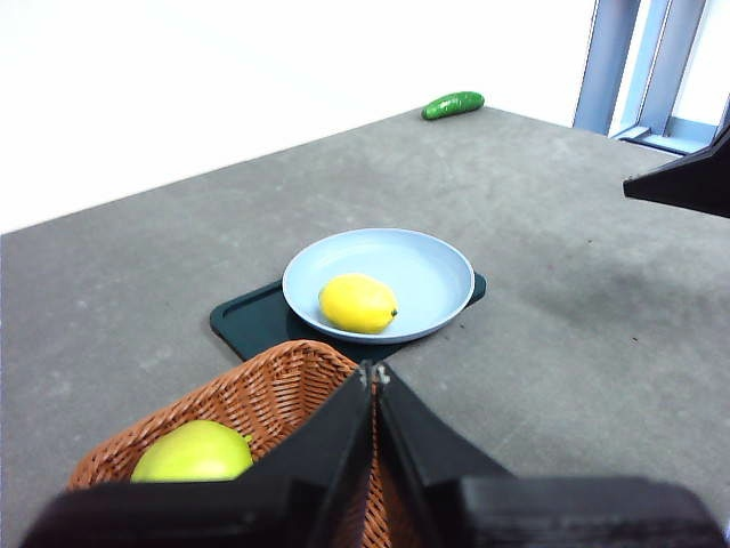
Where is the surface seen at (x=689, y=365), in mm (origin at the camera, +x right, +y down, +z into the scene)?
(291, 84, 480)

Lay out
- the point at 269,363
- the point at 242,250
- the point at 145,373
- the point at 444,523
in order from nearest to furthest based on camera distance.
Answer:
the point at 444,523 → the point at 269,363 → the point at 145,373 → the point at 242,250

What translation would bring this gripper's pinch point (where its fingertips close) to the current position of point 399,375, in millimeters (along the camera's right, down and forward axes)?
(24, 64, 337)

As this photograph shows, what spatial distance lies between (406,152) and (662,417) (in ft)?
2.022

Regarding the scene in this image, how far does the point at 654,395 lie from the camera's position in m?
0.450

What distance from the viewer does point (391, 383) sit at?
118 millimetres

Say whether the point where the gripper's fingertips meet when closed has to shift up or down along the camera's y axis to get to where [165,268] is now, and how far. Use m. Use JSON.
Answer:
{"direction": "up", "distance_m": 0.034}

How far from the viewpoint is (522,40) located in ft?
4.072

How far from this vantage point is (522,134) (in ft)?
3.248

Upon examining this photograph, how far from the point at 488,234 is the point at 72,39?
57.2cm

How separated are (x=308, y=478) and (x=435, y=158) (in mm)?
855

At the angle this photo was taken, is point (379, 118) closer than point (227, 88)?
No

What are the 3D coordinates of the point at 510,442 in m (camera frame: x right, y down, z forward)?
(0.108, 0.132, 0.409)

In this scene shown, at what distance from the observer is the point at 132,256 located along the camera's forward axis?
63.2 centimetres

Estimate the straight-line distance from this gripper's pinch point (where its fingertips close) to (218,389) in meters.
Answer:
0.270

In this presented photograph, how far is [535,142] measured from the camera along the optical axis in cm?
95.7

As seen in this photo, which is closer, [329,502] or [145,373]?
[329,502]

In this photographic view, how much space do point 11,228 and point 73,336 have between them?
27.1cm

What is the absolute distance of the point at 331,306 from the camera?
48.5cm

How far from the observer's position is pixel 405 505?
8.6 cm

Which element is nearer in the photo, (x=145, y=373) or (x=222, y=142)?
(x=145, y=373)

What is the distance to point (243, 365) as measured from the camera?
0.393 meters

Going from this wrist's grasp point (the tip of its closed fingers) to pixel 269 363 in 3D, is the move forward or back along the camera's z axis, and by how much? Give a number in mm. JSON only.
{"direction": "forward", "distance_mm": 266}

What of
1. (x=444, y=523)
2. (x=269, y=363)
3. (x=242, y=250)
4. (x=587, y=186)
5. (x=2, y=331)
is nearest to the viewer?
(x=444, y=523)

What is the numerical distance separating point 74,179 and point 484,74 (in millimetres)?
887

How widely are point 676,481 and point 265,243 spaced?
0.495m

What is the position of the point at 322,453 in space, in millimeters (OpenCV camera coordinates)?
(-9, 30, 86)
